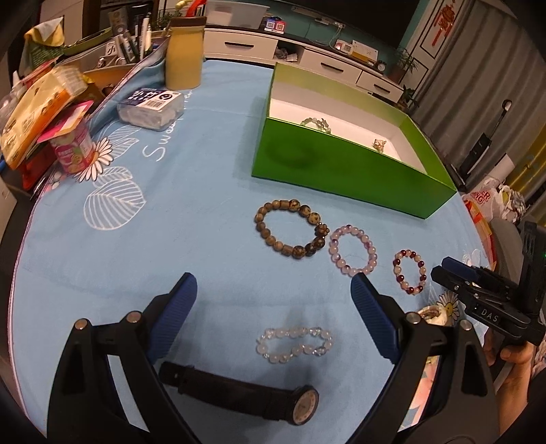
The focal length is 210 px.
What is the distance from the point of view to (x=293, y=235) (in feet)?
0.624

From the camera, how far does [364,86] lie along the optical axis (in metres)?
1.632

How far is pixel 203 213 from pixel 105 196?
108mm

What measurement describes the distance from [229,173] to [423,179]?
0.221 m

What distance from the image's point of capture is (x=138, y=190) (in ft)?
0.565

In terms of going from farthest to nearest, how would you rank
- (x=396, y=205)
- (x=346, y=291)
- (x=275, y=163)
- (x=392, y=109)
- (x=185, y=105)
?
(x=392, y=109), (x=185, y=105), (x=396, y=205), (x=275, y=163), (x=346, y=291)

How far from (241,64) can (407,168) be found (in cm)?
43.1

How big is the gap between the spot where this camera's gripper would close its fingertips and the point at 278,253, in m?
0.047

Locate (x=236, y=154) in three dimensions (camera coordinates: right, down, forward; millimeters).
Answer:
(-42, -71, 230)

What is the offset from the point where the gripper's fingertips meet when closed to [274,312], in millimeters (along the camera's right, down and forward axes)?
(2, 38, 18)

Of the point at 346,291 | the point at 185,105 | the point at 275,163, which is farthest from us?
the point at 185,105

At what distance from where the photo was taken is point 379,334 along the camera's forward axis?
72 millimetres

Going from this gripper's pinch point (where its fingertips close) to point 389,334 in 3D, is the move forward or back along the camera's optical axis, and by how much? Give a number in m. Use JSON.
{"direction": "back", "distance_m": 0.066}

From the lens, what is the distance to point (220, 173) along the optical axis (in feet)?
0.683

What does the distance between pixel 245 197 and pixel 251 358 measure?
0.142 metres

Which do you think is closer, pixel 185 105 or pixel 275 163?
pixel 275 163

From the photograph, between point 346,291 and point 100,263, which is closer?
point 100,263

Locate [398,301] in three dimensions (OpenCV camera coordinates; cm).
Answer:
(13.1, 8.9, 17.8)

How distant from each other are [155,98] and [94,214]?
166 mm

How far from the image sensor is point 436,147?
5.995 ft

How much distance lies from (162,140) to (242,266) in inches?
6.98

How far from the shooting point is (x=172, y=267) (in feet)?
0.480

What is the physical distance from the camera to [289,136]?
173 millimetres

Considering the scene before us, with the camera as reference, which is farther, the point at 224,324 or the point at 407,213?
the point at 407,213

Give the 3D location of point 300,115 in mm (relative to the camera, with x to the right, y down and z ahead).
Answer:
(45, -167, 316)

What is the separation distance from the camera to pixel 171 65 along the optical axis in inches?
9.90

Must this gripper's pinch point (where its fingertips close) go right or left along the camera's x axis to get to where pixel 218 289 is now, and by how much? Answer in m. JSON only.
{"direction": "left", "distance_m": 0.041}
